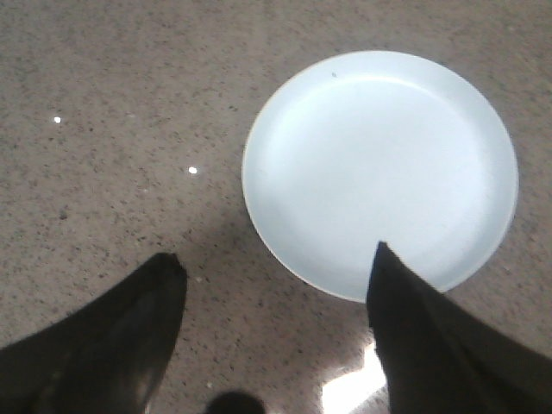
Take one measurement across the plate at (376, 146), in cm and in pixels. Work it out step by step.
True size ≈ 18.4 cm
Edges: (243, 191), (514, 156)
Size in pixels = sqrt((514 - 243)^2 + (191 - 156)^2) = 273 px
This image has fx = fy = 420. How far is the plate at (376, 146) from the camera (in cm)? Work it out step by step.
Depth = focal length * true size / size in pixels = 420 * 18.4 / 273 = 28.3 cm
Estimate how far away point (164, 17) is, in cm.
35.5
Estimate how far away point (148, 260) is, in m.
0.107
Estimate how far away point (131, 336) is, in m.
0.086
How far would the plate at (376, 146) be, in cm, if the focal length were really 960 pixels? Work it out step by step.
Depth = focal length * true size / size in pixels = 960 * 18.4 / 273 = 64.7 cm
